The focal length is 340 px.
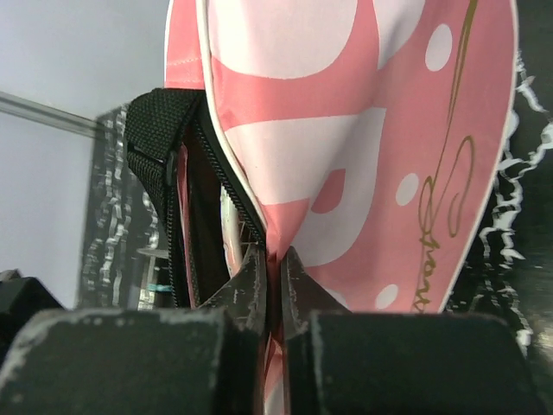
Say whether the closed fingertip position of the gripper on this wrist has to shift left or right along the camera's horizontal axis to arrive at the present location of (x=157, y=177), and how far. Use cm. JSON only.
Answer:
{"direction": "left", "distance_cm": 4.1}

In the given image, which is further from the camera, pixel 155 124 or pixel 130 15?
pixel 130 15

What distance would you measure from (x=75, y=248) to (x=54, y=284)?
0.078m

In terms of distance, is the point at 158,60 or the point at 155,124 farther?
the point at 158,60

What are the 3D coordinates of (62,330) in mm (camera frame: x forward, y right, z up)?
(33, -21, -12)

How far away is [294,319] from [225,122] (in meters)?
0.073

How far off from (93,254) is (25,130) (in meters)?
0.270

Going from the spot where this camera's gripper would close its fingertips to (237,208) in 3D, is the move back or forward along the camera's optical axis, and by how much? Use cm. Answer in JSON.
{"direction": "back", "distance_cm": 2.8}

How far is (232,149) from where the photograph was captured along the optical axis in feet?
0.387

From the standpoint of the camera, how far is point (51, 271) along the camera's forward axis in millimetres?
661

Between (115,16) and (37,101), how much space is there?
35.4cm

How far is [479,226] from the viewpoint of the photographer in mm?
276

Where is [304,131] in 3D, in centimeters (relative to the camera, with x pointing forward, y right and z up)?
(11.9, 0.9, 2.8)

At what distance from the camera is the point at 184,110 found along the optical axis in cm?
11.6

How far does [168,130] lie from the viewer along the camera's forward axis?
0.382ft

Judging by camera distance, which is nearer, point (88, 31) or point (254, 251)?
point (254, 251)

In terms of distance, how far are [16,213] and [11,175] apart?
0.073 meters

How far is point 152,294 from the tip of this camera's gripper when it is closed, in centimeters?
32.6

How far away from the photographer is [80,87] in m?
0.584

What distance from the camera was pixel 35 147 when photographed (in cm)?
65.2

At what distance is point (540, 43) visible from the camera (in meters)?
0.268

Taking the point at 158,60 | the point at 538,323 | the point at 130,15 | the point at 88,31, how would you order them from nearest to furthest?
1. the point at 538,323
2. the point at 130,15
3. the point at 88,31
4. the point at 158,60

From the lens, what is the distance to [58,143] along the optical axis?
2.244ft

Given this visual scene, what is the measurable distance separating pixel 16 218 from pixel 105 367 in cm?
75.7

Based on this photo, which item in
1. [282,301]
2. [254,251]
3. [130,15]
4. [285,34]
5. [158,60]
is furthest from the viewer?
[158,60]

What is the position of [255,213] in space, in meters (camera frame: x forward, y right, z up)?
(0.120, -0.009, -0.001)

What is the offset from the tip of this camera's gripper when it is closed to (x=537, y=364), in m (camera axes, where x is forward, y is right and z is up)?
(0.094, 0.189, -0.092)
